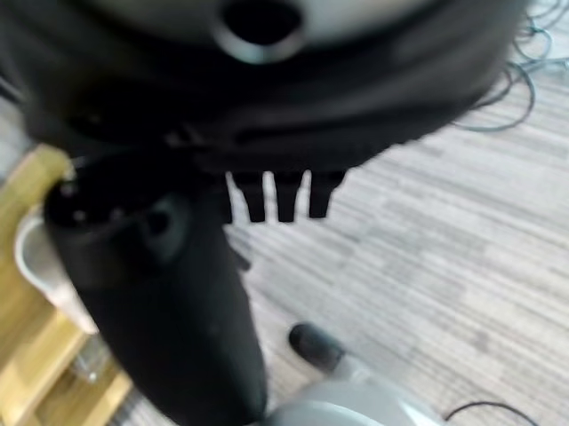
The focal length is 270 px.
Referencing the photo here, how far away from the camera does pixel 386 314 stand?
1.696ft

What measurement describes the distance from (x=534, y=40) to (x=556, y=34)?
0.06 meters

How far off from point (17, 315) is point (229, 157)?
538mm

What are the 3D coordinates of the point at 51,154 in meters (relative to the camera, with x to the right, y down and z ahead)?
(-0.378, -0.110, 0.439)

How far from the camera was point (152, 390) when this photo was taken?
0.09 metres

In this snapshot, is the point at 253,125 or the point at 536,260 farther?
the point at 536,260

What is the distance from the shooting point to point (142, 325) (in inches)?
2.95

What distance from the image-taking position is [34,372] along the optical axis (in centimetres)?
36.0

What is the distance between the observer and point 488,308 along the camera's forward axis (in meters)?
0.48

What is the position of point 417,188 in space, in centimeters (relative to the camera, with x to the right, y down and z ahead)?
(29.7, -7.5, 60.1)

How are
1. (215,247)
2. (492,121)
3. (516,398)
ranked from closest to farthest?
(215,247) < (516,398) < (492,121)

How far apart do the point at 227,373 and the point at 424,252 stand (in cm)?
54.0

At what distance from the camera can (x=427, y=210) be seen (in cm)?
57.6

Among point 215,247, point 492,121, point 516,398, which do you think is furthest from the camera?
point 492,121

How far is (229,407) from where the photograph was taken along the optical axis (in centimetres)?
11.1

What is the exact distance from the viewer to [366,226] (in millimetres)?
593

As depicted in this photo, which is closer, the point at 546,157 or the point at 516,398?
the point at 516,398

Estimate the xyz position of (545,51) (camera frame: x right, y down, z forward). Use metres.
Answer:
(0.649, -0.423, 0.655)

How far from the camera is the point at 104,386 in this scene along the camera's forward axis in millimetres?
497

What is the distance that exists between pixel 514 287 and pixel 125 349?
24.42 inches

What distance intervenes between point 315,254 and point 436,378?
0.30 m

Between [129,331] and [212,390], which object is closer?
[129,331]

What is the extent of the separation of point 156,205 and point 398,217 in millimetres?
589
